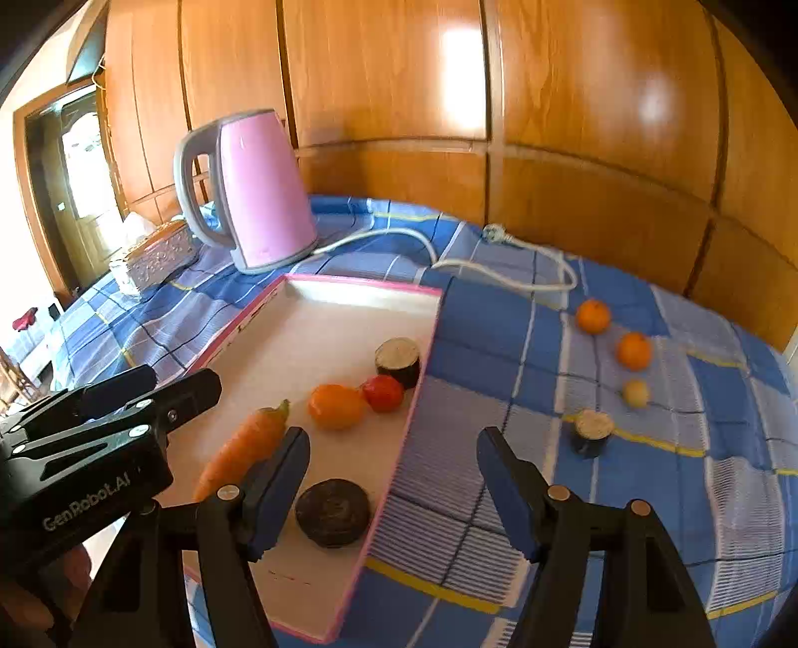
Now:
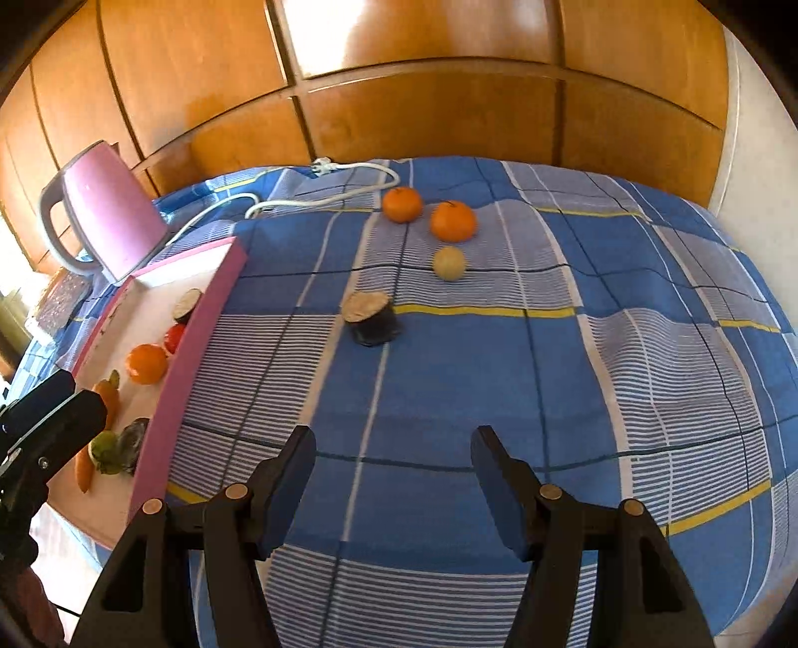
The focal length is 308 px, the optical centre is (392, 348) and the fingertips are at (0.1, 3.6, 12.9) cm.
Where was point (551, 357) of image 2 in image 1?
[689, 488]
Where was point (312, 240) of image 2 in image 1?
[512, 324]
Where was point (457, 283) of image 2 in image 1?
[637, 412]
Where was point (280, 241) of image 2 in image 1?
[475, 311]
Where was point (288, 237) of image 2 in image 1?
[482, 309]
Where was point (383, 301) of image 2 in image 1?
[610, 425]
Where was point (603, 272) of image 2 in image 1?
[720, 421]
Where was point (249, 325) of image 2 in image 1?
[460, 399]
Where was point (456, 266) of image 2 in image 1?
[642, 400]
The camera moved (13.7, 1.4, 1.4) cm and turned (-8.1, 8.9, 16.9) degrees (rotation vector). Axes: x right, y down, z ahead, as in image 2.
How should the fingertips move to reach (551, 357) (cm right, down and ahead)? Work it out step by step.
Same point in image 1: (689, 488)
Lens distortion: too large to triangulate
Depth ≈ 16.9 cm
Right of the camera ≈ 9.7 cm
Down from the camera ≈ 0.6 cm
From the fingertips = (right, down, depth) - fingertips = (9.7, 0.6, 16.9) - (0.1, 3.6, 12.9) = (9.6, -3.0, 4.0) cm
If I closed now, would that point be between the fingertips? no
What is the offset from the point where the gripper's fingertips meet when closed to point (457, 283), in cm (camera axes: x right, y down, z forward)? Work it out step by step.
Same point in image 1: (637, 412)
Lens distortion: too large to triangulate
Depth ≈ 22.5 cm
Right of the camera ≈ 4.9 cm
Down from the camera ≈ -4.9 cm
From the fingertips = (right, down, depth) - fingertips = (4.9, -4.9, 22.5) - (0.1, 3.6, 12.9) = (4.8, -8.5, 9.6) cm
If I closed now, would that point be between the fingertips? no
